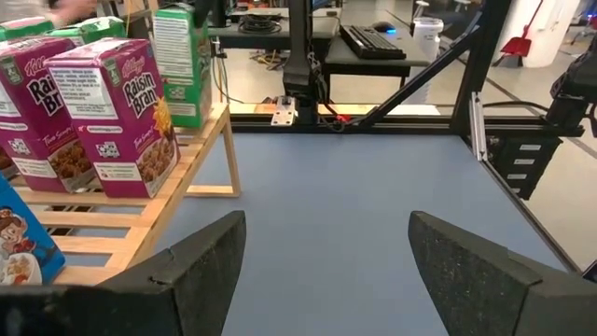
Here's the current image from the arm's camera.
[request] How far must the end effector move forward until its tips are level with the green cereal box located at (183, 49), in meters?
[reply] Approx. 0.237 meters
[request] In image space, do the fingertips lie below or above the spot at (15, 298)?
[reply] Above
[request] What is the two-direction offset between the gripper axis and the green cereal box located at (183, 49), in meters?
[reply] 0.133 meters left, 0.067 meters up
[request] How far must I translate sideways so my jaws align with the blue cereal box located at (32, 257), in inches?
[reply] 6.9 inches left
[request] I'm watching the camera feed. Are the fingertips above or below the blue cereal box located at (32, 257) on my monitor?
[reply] Above
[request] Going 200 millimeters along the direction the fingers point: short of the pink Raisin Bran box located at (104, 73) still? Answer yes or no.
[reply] No
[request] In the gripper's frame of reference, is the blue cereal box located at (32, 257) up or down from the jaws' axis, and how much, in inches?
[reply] 2.2 inches down
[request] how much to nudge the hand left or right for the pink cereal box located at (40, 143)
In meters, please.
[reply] 0.220 meters left
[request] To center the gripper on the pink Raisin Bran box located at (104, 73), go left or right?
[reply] Left
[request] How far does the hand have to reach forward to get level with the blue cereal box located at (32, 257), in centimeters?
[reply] Approx. 5.7 centimeters
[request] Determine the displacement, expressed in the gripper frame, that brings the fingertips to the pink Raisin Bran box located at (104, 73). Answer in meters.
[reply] 0.145 meters left, 0.048 meters up, 0.118 meters forward
